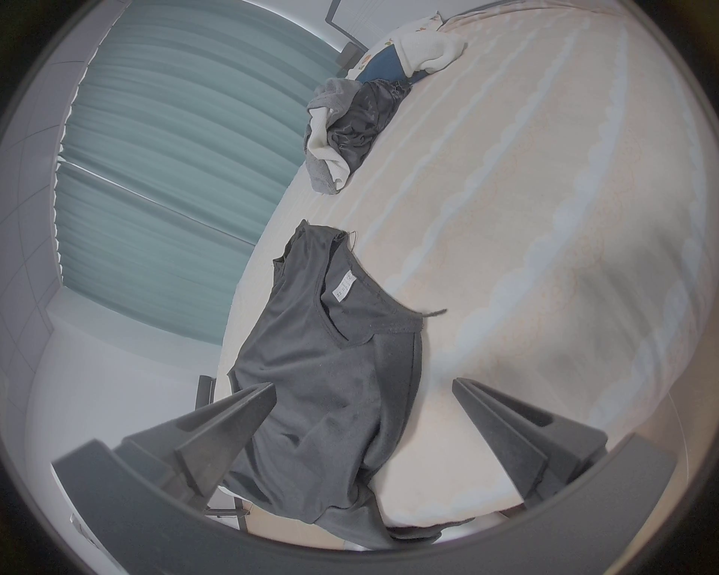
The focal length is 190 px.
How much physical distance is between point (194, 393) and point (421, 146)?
9.256 feet

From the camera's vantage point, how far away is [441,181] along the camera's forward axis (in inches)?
6.07

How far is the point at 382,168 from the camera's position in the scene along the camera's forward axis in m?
0.244

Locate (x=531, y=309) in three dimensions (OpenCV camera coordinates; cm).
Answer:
(8.7, 1.1, 7.8)

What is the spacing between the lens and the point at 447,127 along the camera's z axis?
0.554ft

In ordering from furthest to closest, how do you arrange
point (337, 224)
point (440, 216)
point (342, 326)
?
point (337, 224)
point (342, 326)
point (440, 216)

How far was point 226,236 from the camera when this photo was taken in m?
1.463

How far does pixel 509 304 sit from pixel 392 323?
0.080 meters

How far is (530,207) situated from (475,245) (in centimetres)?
4.3

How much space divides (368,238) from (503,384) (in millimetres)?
182

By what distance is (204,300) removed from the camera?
1738 millimetres

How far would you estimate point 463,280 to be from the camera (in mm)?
114

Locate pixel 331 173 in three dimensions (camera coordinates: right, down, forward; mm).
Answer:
(-50, -209, 325)

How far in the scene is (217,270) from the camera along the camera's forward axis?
5.297ft

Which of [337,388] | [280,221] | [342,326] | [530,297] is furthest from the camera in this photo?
[280,221]

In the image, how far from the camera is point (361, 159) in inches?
12.13

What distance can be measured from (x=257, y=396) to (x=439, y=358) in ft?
0.333

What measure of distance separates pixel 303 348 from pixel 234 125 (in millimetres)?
1669

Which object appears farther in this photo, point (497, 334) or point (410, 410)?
point (410, 410)

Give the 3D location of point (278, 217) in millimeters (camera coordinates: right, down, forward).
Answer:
(-378, -330, 847)

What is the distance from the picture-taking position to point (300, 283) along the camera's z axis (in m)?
0.311

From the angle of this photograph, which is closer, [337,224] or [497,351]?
[497,351]

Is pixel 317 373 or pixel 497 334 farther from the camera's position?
pixel 317 373
